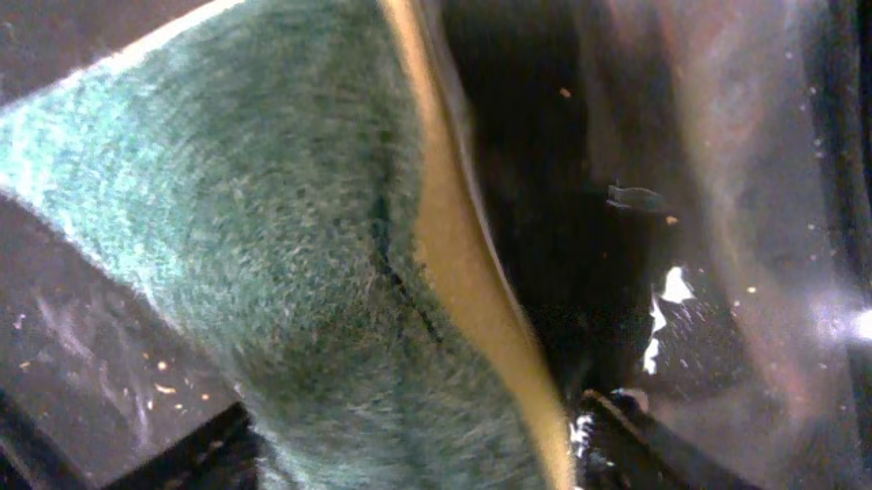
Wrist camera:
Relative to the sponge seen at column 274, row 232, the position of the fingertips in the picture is lower.
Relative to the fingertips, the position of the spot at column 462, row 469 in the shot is lower.
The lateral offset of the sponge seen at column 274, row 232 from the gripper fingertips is 0.03 metres left.
